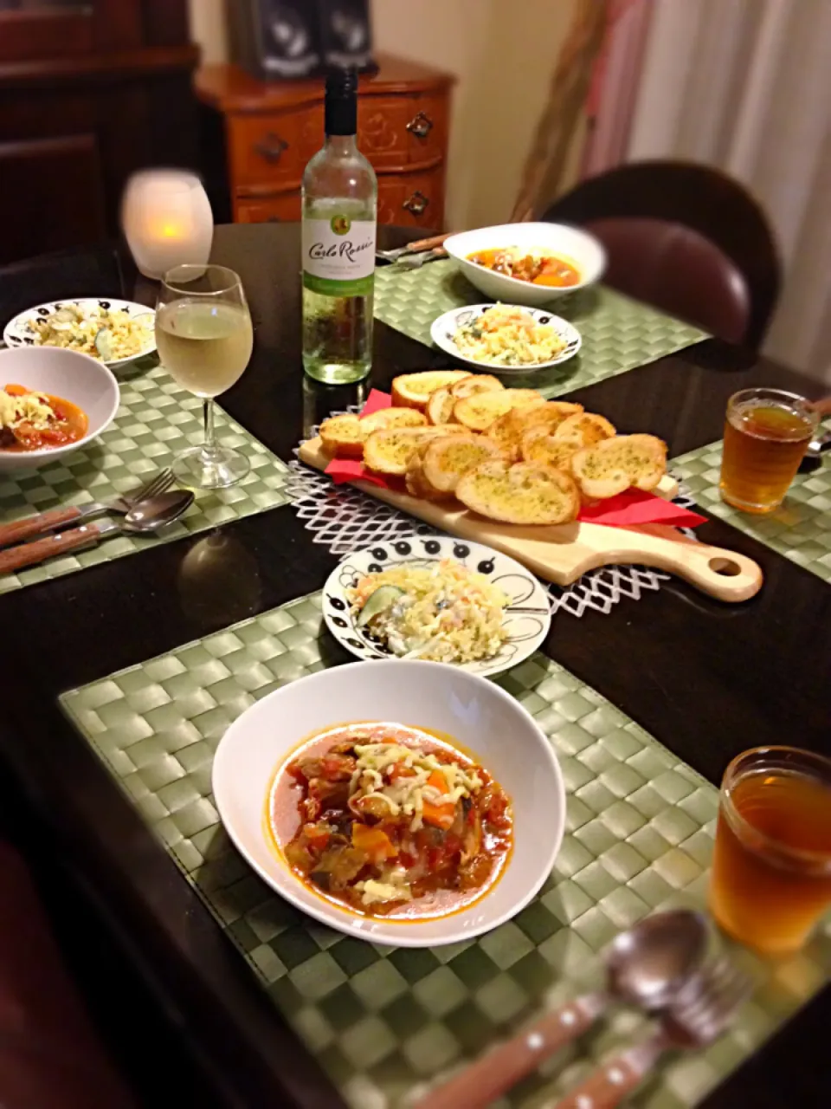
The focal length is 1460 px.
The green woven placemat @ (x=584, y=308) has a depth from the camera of 157.7cm.
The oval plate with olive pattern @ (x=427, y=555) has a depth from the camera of 113.0cm.
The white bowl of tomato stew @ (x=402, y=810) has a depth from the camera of 90.3cm.
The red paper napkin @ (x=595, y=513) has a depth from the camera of 120.2cm.
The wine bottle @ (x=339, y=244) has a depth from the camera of 127.3cm.
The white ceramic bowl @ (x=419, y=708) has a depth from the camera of 98.1cm.
